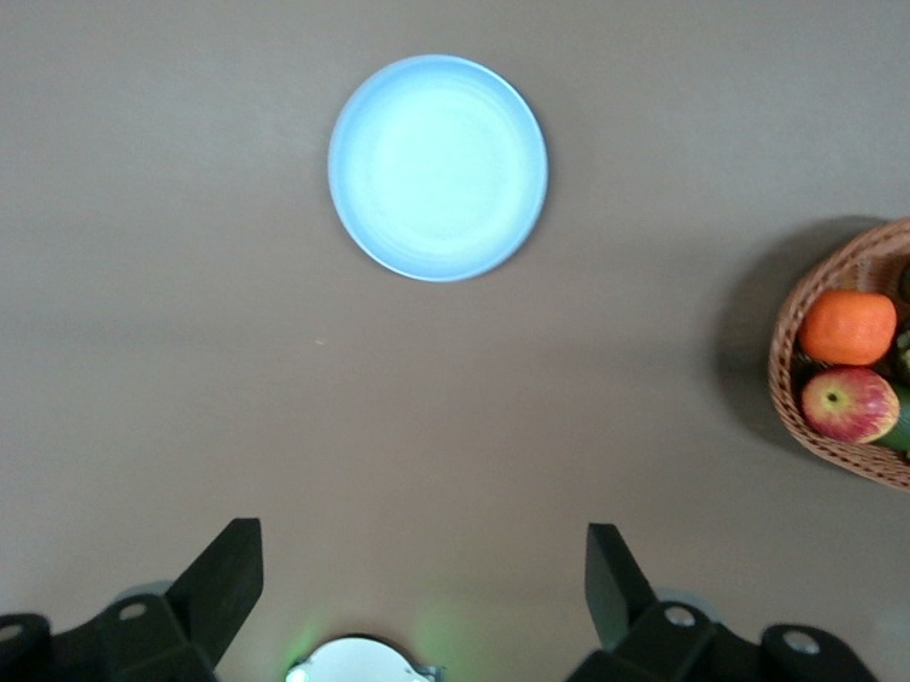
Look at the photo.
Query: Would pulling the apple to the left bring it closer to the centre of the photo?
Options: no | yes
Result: yes
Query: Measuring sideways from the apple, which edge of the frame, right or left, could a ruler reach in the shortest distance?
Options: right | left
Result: right
